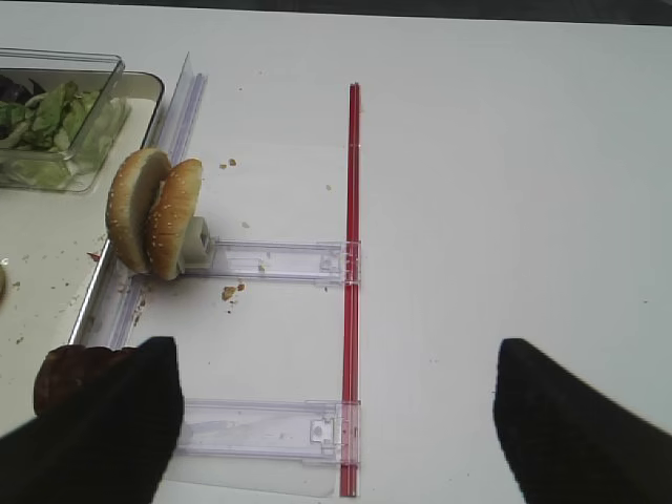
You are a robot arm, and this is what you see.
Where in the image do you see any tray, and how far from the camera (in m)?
(92, 291), 0.371 m

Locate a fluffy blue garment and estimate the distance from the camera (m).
No fluffy blue garment in view.

